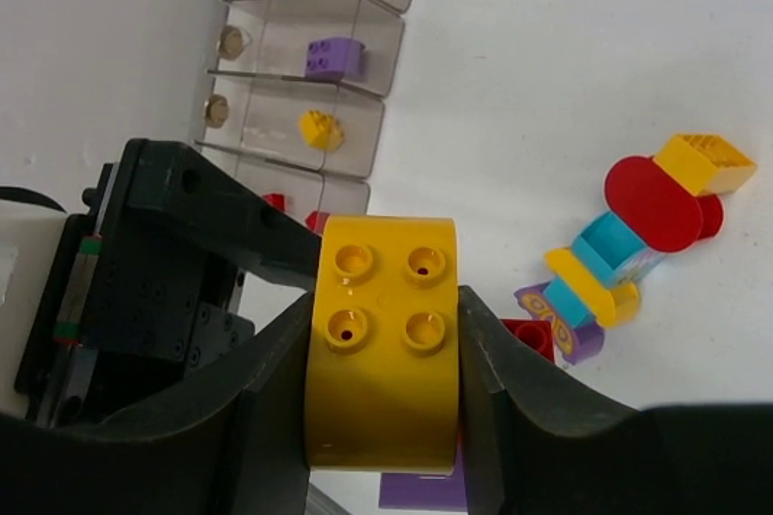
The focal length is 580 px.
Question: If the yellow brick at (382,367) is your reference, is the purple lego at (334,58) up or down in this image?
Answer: Up.

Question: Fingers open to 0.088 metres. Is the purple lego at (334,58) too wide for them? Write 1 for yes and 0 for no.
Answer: 0

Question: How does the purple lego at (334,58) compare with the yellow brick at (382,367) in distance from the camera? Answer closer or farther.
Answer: Farther.

